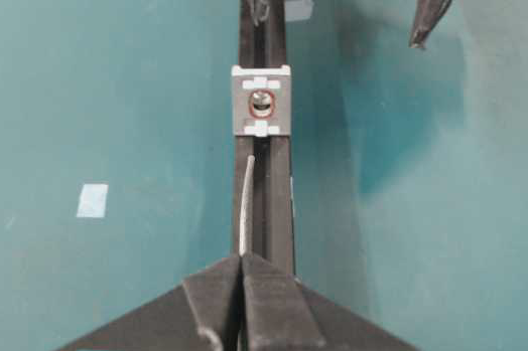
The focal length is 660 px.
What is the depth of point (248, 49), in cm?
26.1
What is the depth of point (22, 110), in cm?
29.7
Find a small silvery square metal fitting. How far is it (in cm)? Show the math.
Location: (261, 91)
Edges: (233, 101), (290, 101)
Span in the image = 290 − 233 = 57 px
Physical span ≈ 1.9 cm
Distance = focal length × physical span ÷ span in the image = 660 × 1.9 ÷ 57 = 22.0 cm
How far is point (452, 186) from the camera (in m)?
0.265
